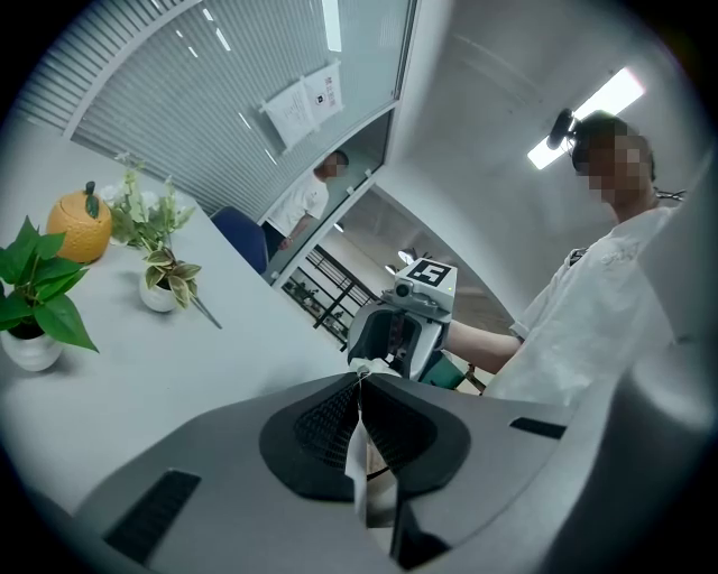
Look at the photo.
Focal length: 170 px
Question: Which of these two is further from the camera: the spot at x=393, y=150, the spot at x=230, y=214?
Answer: The spot at x=393, y=150.

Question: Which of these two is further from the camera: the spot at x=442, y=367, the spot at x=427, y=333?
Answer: The spot at x=442, y=367.

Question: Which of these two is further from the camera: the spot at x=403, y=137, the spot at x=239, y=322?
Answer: The spot at x=403, y=137.

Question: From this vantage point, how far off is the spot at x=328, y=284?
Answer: 245 cm.

